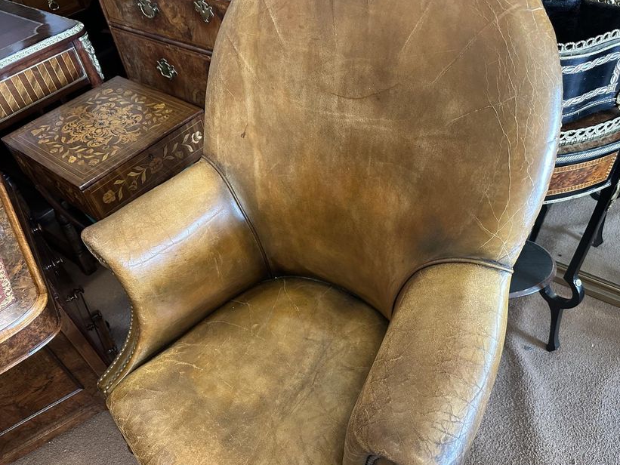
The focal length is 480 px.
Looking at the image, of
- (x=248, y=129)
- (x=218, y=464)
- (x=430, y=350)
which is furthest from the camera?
(x=248, y=129)

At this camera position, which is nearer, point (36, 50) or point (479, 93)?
point (479, 93)

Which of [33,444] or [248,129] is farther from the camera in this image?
[33,444]

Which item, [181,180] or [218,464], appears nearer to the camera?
[218,464]

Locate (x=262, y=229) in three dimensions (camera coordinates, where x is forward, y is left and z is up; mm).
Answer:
(1097, 109, 8)

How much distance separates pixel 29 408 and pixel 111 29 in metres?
1.52

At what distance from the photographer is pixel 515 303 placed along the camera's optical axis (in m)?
1.70

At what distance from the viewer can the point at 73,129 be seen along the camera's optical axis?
63.6 inches

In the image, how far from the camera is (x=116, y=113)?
1.67 metres

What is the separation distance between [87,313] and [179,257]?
2.33 feet

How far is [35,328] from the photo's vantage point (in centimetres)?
89

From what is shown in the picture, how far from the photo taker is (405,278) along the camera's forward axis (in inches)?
34.3

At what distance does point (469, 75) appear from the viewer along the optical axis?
0.72 meters

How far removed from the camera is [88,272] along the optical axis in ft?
6.56

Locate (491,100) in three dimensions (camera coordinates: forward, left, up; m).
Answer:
(0.71, -0.27, 0.20)

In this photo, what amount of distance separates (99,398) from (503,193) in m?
1.33

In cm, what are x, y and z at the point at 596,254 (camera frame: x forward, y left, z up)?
(170, -103, -8)

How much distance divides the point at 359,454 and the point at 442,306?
0.24 metres

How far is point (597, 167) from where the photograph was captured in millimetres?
1088

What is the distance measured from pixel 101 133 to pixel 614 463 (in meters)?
1.81

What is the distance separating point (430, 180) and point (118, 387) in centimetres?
73

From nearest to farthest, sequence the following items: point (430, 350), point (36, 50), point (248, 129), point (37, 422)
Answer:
point (430, 350) < point (248, 129) < point (37, 422) < point (36, 50)

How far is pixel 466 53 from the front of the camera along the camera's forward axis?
72 cm
